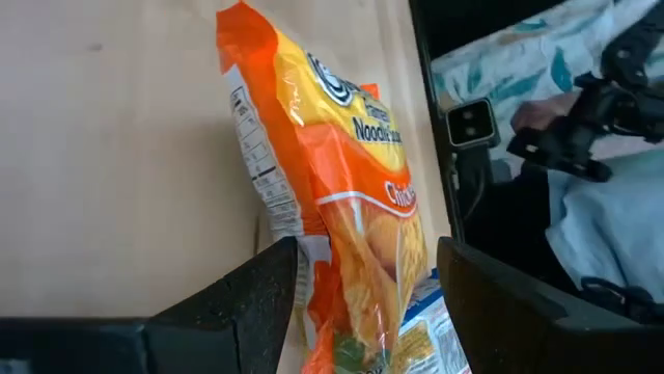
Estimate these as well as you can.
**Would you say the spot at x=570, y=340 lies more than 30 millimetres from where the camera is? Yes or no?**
yes

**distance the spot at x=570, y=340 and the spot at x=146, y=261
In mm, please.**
about 94 millimetres

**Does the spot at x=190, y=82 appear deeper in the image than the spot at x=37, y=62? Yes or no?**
yes

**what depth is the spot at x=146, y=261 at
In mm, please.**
about 88 millimetres

